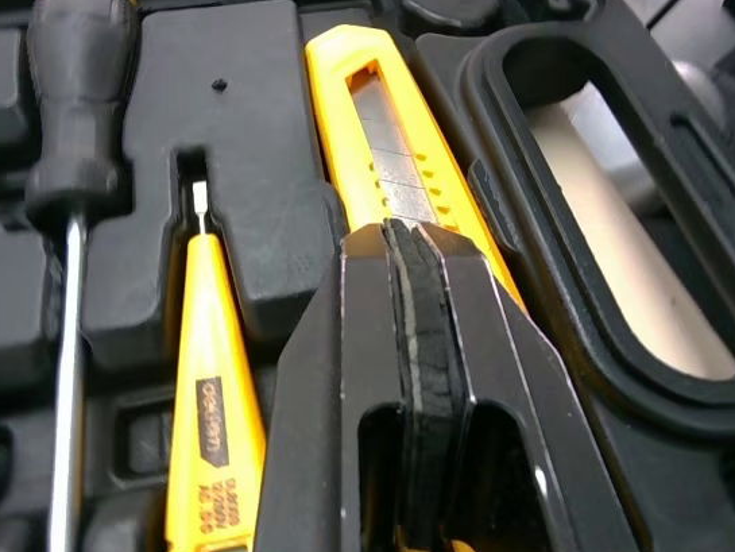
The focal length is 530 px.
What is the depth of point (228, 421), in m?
0.09
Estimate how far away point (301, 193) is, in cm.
11.8
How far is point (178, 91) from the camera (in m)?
0.14
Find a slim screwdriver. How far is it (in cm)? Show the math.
Position in the image: (219, 437)
Endpoints: (178, 374), (252, 380)
Size in the image = sqrt((252 - 178)**2 + (380 - 374)**2) = 74 px
Real size ~ 1.3 cm
Depth = focal length * real size / size in the image = 530 * 1.3 / 74 = 9.3 cm
